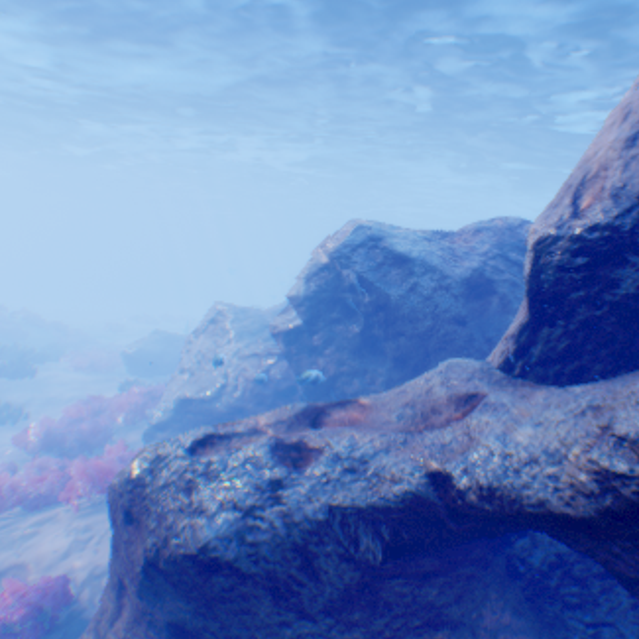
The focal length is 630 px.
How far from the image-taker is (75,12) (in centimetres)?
2221

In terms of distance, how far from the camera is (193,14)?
68.8 ft

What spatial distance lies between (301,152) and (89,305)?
30.2 m

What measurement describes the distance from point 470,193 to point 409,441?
51721 mm

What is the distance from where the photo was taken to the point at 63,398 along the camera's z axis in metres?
23.8

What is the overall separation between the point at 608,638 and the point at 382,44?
2011 cm

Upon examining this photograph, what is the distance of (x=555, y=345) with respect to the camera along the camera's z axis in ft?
18.3

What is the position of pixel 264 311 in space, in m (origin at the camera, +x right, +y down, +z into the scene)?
(-1.26, -0.29, 16.45)

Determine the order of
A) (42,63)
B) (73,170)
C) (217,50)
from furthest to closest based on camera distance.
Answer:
(73,170)
(42,63)
(217,50)

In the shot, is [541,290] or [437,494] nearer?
[437,494]

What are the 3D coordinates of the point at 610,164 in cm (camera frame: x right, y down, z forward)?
(252, -135, 500)

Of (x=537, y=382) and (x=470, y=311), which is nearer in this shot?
(x=537, y=382)

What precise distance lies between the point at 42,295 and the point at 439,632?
75108mm

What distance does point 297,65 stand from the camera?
24.9m

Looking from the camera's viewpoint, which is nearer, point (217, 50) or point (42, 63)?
point (217, 50)

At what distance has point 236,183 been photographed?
62.5 metres

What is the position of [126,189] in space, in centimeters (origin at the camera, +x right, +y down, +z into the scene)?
(-2174, -1560, 7669)

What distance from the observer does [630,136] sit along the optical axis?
4.98m

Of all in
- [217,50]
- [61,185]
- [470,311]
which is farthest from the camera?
[61,185]

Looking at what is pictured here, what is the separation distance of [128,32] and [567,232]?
22750 mm

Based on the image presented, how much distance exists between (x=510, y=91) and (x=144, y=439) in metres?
19.4

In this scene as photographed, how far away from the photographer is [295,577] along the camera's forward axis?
220 inches

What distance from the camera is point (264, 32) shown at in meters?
21.7
